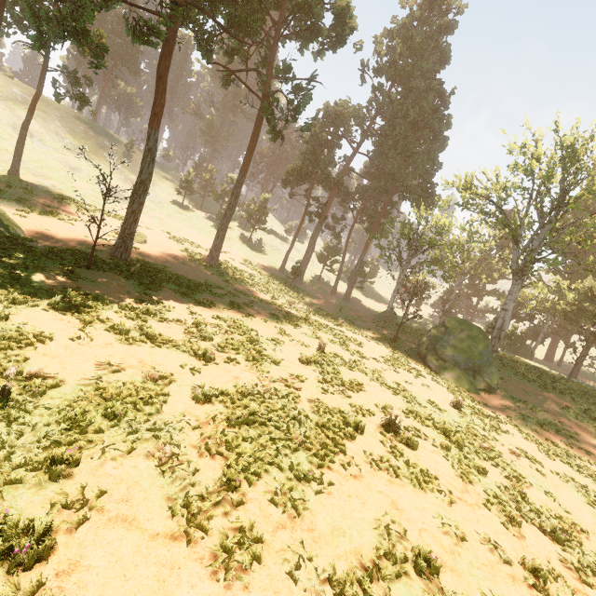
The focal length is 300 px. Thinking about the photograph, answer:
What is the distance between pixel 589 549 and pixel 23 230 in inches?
1219

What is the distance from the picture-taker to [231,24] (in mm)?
23094

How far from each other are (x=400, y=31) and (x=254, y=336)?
45.6 meters

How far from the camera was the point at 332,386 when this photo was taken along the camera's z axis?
1299 cm

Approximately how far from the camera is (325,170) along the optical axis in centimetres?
3925

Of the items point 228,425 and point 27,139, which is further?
point 27,139

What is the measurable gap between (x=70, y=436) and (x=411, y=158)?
40105 mm

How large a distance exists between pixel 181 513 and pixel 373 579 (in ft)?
12.1

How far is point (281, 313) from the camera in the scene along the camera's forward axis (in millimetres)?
22516

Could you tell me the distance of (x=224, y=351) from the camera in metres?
12.2

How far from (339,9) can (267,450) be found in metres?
28.6

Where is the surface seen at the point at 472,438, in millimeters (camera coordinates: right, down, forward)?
(7823, 6279, 13352)

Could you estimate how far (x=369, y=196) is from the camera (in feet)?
147

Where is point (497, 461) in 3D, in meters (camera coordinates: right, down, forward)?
(8.13, 6.65, 12.13)

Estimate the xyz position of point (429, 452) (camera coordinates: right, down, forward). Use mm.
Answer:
(4764, 5572, 10773)

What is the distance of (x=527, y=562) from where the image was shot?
284 inches

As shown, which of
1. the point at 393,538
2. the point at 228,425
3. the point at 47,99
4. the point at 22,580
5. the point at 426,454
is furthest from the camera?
the point at 47,99

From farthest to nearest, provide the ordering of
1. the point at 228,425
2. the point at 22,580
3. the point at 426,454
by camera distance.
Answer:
1. the point at 426,454
2. the point at 228,425
3. the point at 22,580

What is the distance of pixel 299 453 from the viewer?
795cm

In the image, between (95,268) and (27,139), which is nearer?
(95,268)

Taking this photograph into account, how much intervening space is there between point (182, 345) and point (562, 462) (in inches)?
793

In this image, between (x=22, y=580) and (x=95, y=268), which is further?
(x=95, y=268)

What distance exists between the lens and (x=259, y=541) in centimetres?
528
